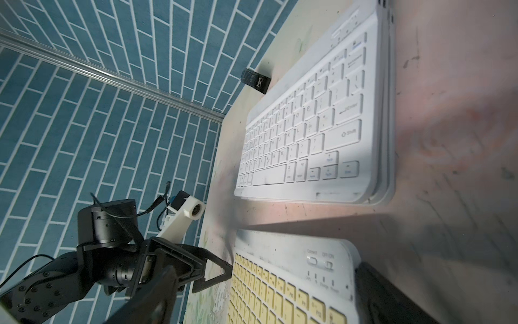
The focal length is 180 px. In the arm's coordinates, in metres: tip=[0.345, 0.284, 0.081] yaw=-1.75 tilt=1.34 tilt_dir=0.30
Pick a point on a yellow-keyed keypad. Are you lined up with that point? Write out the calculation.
Yellow-keyed keypad: pixel (267, 299)
Going straight down, the gripper lands at: (330, 276)
Gap right in the image: about -0.089 m
Gap up in the image: about -0.013 m
Image right, in the arm's axes = (cos(yaw), sin(yaw)) = (cos(-1.75), sin(-1.75)) = (-0.178, -0.984)
Image up, in the arm's axes = (-sin(yaw), cos(yaw)) = (0.984, -0.178)
Move = gap right * image right + gap up * image up = -0.089 * (-0.178, -0.984) + (-0.013) * (0.984, -0.178) = (0.003, 0.090) m
Goal = tip + move = (0.345, 0.284) + (0.003, 0.090) = (0.348, 0.374) m
Length of the move = sqrt(0.003^2 + 0.090^2) = 0.090 m
Lined up (within 0.02 m)? 0.090 >= 0.02, so no
